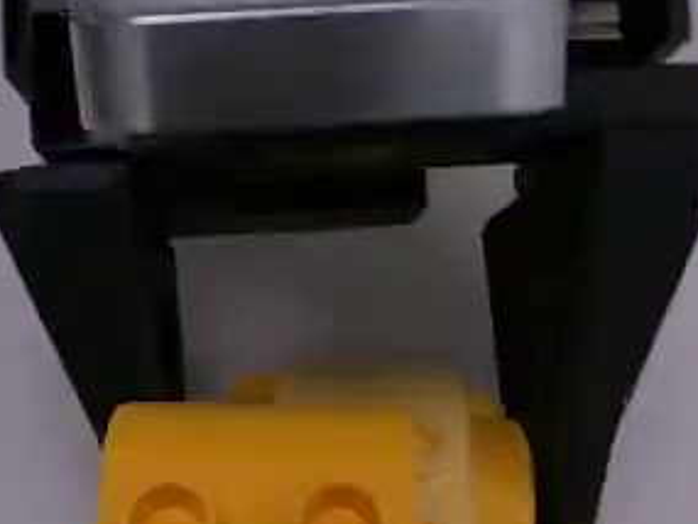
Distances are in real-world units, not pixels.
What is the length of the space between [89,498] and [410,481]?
10.7 centimetres

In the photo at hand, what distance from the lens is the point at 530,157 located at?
0.158 metres

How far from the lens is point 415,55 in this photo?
0.093 m

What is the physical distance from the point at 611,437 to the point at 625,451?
0.051m

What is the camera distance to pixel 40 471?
0.184 m

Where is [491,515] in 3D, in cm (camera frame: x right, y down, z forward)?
(2.1, 3.7, 14.1)

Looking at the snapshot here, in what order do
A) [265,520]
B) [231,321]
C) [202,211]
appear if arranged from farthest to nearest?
[231,321], [202,211], [265,520]

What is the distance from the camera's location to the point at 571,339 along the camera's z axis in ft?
0.481

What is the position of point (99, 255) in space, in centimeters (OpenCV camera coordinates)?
(-3.6, -0.1, 13.6)

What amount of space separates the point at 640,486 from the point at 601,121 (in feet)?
0.284

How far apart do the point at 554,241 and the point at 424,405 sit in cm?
3.4

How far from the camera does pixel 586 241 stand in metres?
0.143

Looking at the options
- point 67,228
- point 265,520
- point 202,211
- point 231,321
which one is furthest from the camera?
point 231,321

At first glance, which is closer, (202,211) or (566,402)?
(566,402)

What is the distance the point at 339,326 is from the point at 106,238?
8.3 centimetres

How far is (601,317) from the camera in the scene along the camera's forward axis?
145mm

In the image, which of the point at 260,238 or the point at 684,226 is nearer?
the point at 684,226

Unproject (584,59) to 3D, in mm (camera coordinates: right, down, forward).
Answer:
(36, -31, 154)

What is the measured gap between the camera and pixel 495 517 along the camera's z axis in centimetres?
14.1

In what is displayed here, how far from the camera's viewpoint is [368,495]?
91mm

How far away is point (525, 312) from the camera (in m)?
0.176

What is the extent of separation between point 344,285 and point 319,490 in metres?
0.126

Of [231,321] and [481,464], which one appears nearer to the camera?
[481,464]
